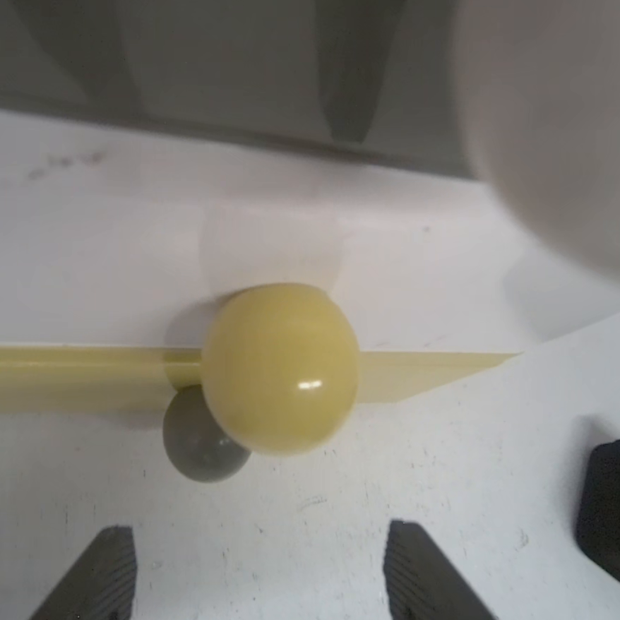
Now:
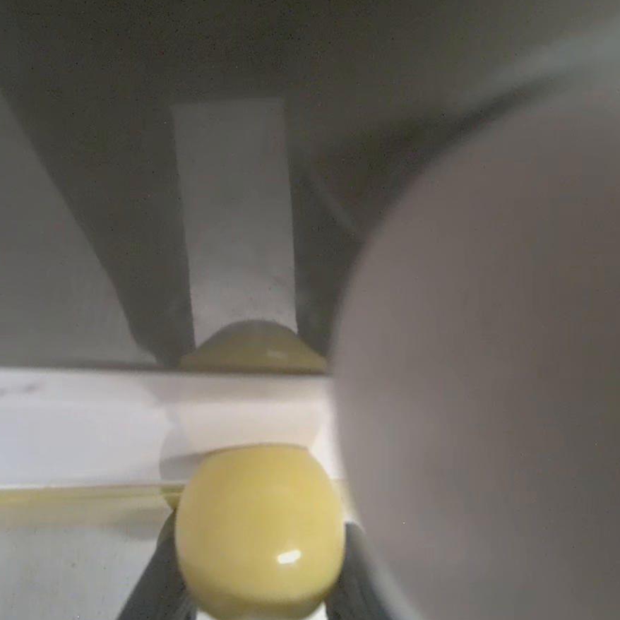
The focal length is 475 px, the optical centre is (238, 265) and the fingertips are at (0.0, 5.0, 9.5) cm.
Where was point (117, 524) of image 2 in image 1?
[119, 411]
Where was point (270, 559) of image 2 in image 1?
[293, 387]
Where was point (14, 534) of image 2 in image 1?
[17, 416]
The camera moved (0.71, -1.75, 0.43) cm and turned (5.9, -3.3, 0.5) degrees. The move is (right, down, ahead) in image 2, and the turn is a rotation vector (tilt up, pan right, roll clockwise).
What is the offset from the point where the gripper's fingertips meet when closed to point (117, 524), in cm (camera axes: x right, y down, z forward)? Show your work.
Same point in image 1: (119, 411)
Lens distortion: small, but non-square pixels can throw off triangulation
Depth by eye ≈ 17.0 cm
Right of the camera ≈ -4.4 cm
Down from the camera ≈ 8.7 cm
From the fingertips = (right, down, depth) − fingertips = (-4.4, 8.7, 17.0) − (0.0, 5.0, 9.5) = (-4.4, 3.7, 7.5) cm
Would the fingertips close on that exact spot? no
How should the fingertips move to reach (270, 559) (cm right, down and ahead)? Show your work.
Same point in image 1: (293, 387)
Lens distortion: small, but non-square pixels can throw off triangulation
Depth by eye ≈ 7.9 cm
Right of the camera ≈ 0.5 cm
Down from the camera ≈ 4.6 cm
From the fingertips = (right, down, depth) − fingertips = (0.5, 4.6, 7.9) − (0.0, 5.0, 9.5) = (0.5, -0.4, -1.6) cm
Would the fingertips close on that exact spot? maybe
